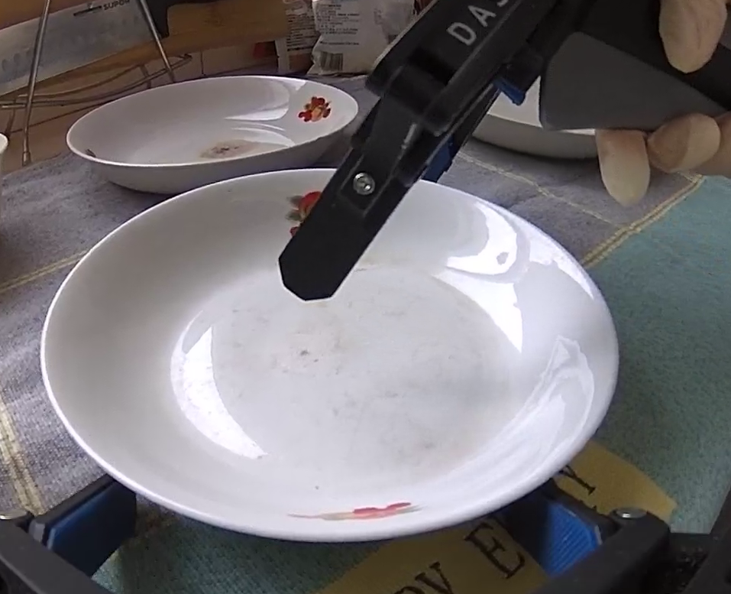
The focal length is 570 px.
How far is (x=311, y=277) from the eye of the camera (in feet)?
0.491

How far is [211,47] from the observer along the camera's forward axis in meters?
0.438

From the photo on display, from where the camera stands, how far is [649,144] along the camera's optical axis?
0.566 feet

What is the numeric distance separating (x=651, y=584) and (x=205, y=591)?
99 mm

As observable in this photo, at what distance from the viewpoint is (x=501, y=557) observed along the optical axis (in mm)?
132

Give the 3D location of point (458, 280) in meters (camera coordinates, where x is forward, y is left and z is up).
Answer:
(0.210, -0.035, 0.006)

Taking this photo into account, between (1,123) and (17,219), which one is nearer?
(17,219)

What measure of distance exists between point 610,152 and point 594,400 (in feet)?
0.301

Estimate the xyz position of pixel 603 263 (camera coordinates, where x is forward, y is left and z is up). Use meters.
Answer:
(0.261, -0.116, 0.018)

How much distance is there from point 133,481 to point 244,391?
0.217ft

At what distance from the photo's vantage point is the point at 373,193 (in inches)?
5.36

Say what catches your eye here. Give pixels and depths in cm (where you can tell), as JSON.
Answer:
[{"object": "checked cloth", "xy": [711, 287], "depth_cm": 25.0}, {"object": "white deep plate", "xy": [329, 365], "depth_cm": 18.1}, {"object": "wire rack", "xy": [99, 29]}]

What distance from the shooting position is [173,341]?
184mm

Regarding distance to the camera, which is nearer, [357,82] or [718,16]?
[718,16]

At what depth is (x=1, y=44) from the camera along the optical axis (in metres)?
0.316

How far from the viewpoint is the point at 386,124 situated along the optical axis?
0.120 m

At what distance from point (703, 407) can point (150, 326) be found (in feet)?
0.654

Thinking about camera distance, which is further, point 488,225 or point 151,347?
point 488,225
